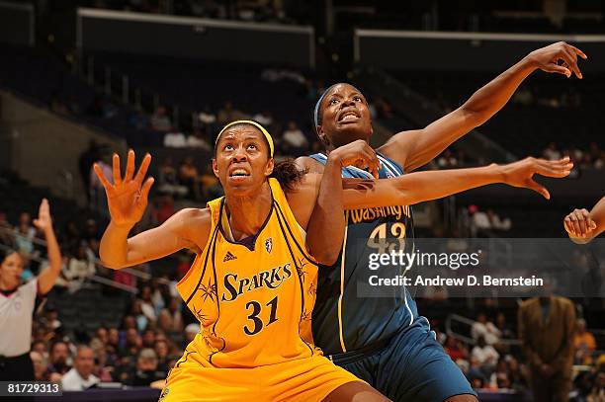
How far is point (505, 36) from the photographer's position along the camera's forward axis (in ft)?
85.5

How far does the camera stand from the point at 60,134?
20.2m

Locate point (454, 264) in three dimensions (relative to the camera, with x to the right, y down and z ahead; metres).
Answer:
(1.01, 0.42, 6.68)

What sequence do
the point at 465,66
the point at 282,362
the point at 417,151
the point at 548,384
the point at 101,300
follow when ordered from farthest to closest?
the point at 465,66 > the point at 101,300 > the point at 548,384 > the point at 417,151 > the point at 282,362

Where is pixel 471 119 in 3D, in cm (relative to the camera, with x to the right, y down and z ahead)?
(94, -46, 556)

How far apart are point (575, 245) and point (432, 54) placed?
766 inches

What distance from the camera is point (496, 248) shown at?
26.2 ft

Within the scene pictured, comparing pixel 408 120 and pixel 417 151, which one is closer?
pixel 417 151

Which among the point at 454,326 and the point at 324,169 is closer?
the point at 324,169

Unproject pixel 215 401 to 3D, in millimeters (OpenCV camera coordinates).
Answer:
(-379, 868, 4336)

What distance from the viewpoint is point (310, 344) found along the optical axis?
477cm

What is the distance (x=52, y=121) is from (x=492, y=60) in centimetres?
1186

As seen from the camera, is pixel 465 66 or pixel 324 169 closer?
pixel 324 169

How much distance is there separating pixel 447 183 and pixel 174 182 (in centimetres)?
1441

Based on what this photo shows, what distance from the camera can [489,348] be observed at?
13742mm

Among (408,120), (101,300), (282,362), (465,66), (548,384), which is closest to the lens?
(282,362)

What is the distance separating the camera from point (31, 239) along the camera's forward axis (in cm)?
1495

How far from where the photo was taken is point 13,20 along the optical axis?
2377cm

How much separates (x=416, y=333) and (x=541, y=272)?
3.14 meters

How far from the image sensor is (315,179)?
15.9ft

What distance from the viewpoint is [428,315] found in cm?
1520

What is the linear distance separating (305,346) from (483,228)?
12613 millimetres

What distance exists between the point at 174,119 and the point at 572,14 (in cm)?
1269
